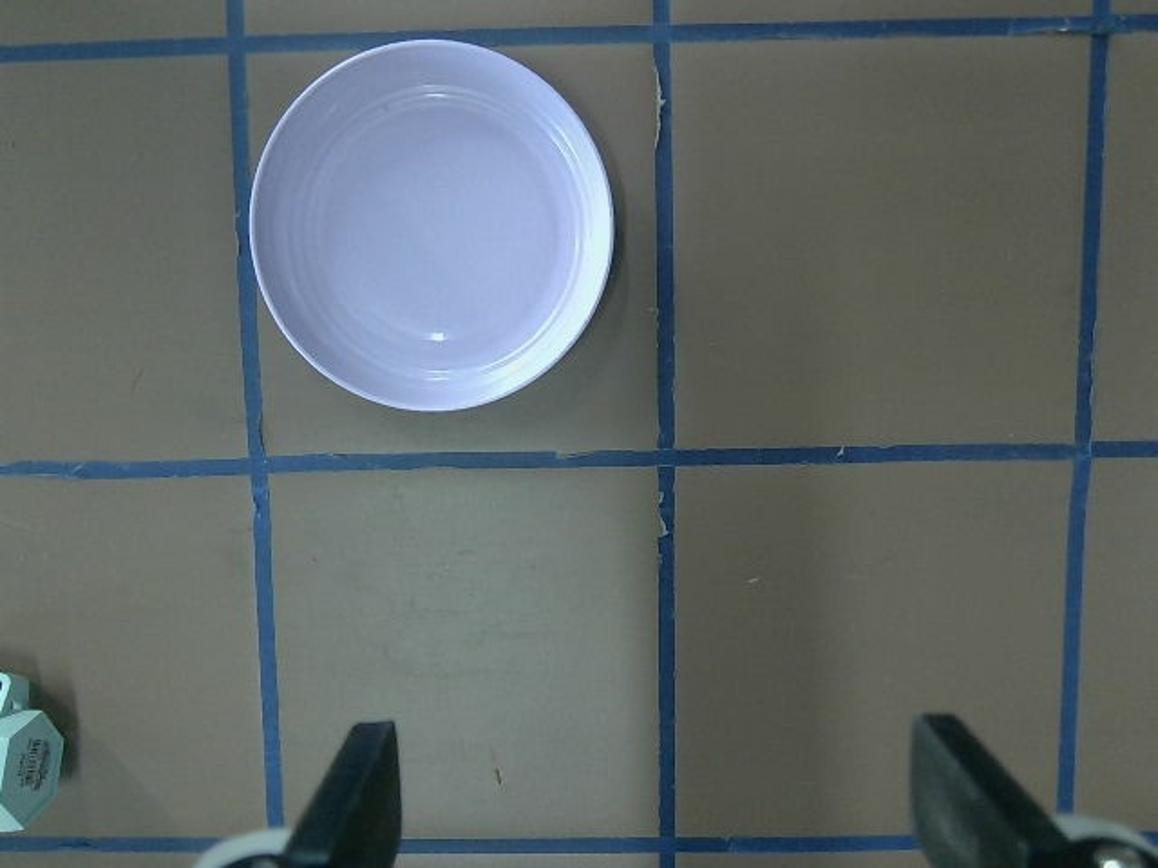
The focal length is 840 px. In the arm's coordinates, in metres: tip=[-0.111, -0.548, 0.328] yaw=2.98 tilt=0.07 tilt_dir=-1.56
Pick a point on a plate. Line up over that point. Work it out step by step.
Plate: at (431, 225)
Where the gripper would land: (616, 507)
Error right in the picture: about -0.103 m
Error up in the picture: about 0.168 m
Picture right, in the arm's axes = (cos(yaw), sin(yaw)) = (cos(2.98), sin(2.98)) = (-0.987, 0.161)
Picture up, in the arm's axes = (-sin(yaw), cos(yaw)) = (-0.161, -0.987)
Move = error right * picture right + error up * picture up = -0.103 * (-0.987, 0.161) + 0.168 * (-0.161, -0.987) = (0.075, -0.182) m
Goal = tip + move = (-0.111, -0.548) + (0.075, -0.182) = (-0.036, -0.730) m
Distance to move = sqrt(0.075^2 + (-0.182)^2) = 0.197 m
Lined up to begin with (within 0.02 m)? 0.197 >= 0.02, so no
